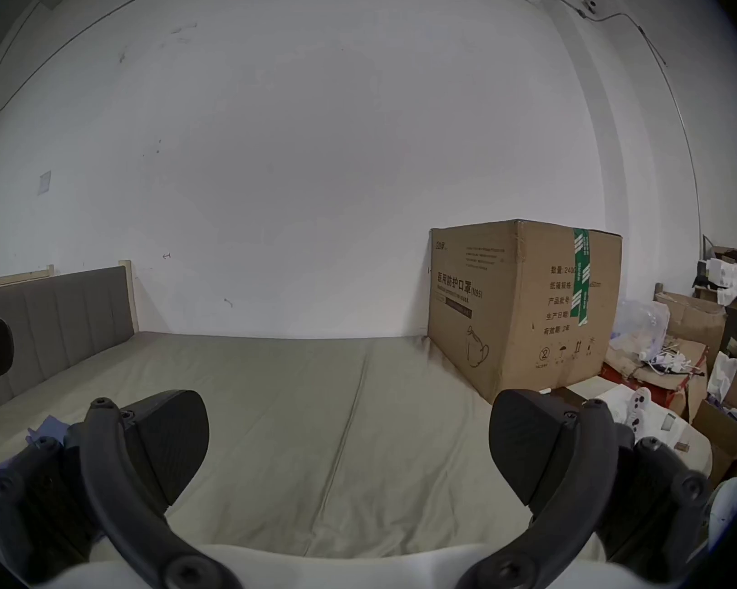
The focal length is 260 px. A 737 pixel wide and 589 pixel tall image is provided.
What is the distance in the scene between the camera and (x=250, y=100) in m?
0.882

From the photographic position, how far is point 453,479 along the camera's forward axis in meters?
0.392

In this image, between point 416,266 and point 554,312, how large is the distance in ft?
2.142

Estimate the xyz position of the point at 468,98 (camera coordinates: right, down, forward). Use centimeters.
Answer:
(53.2, -97.2, 99.0)

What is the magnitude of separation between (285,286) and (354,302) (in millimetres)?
315

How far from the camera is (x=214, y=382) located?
0.678 meters

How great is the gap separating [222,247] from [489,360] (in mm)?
1121

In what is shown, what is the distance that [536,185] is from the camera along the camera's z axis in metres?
1.125

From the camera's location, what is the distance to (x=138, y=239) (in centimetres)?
92.8

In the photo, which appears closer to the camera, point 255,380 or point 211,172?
point 255,380

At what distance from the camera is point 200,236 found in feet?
3.228

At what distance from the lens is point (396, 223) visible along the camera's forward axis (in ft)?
3.599

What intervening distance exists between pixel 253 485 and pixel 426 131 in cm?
137.0

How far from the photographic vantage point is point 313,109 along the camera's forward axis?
93.8cm

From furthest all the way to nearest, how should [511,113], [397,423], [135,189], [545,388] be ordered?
1. [511,113]
2. [135,189]
3. [545,388]
4. [397,423]

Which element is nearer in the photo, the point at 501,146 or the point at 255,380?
the point at 255,380

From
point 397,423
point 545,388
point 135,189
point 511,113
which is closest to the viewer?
point 397,423

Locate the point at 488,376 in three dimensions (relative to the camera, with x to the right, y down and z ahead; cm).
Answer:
(34.4, 23.7, 67.1)

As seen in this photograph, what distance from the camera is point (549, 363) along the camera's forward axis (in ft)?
2.049

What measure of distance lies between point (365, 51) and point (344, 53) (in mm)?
106

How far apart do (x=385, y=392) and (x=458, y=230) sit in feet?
1.960

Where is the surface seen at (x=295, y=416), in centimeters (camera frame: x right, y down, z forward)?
(-17.4, 30.7, 57.9)

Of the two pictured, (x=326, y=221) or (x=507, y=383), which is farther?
(x=326, y=221)
